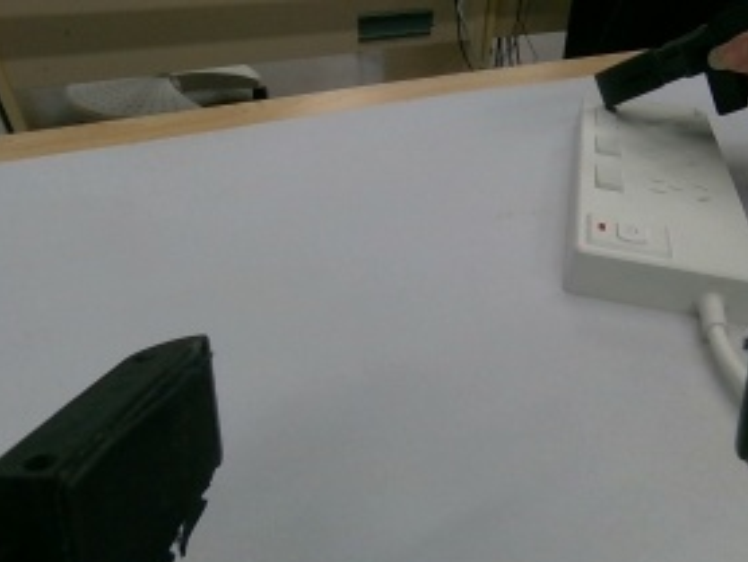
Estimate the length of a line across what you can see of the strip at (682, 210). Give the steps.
Actual span ≈ 8.9 cm
Edge pixels: (571, 195), (747, 219)
Apparent span = √((747 - 571)² + (219 - 195)²) = 178 px
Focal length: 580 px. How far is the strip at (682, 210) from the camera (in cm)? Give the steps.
Distance from the camera = focal length × actual span / apparent span = 580 × 8.9 / 178 = 29.0 cm
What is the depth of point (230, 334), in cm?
24.4
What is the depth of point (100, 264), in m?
0.28
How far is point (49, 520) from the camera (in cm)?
5.8
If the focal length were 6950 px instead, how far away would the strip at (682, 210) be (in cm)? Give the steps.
Distance from the camera = focal length × actual span / apparent span = 6950 × 8.9 / 178 = 347.5 cm
